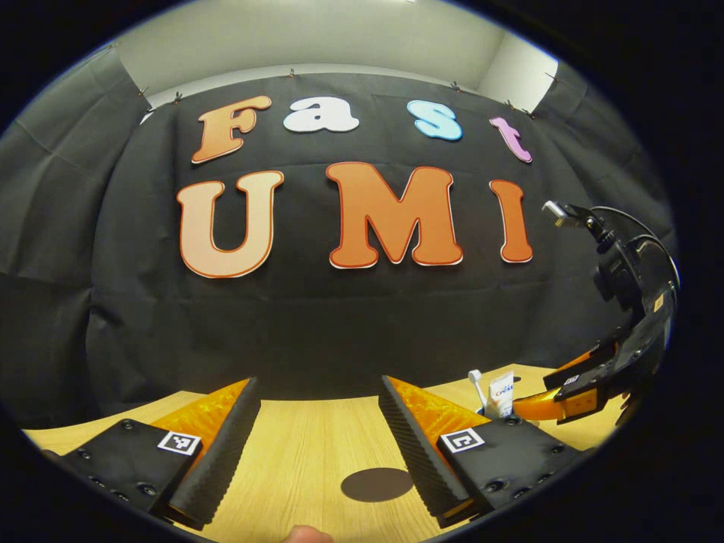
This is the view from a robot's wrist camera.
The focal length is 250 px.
Is it point 249,239 or point 506,197 that's closer to the camera?
Point 249,239
How far is point 506,197 to point 419,338?
641 millimetres
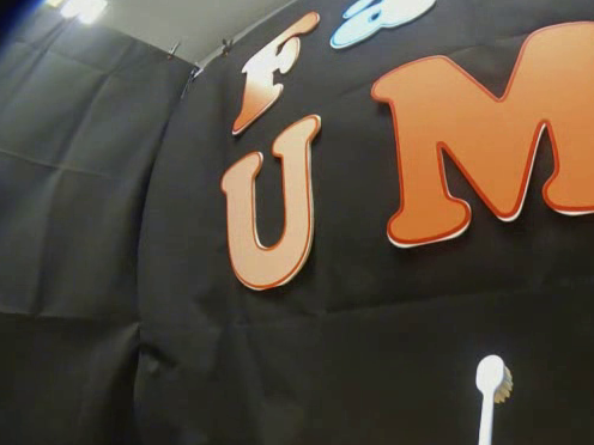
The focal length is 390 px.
Is it point 351,266 or point 402,349 that's closer to the camera?
Point 402,349
How far is point 187,257 to point 250,331?
276 millimetres
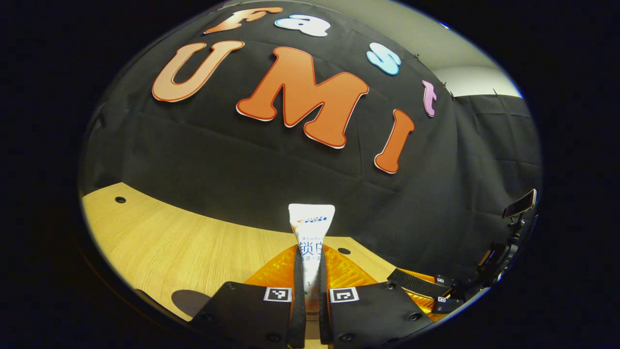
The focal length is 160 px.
Is it the toothpaste at 311,232 or point 204,115 that's closer to the camera?
The toothpaste at 311,232
How far is point 195,187 to the toothpaste at 311,232?
489 millimetres
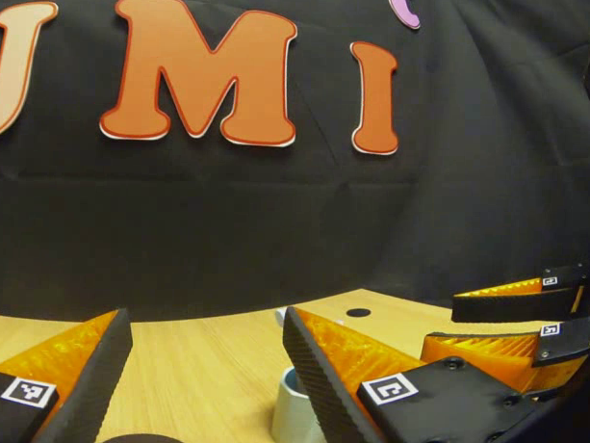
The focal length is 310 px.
Is it point 259,21 or point 420,135 that's closer to the camera?
Point 259,21
How far is point 277,71 to point 407,187?
529 millimetres
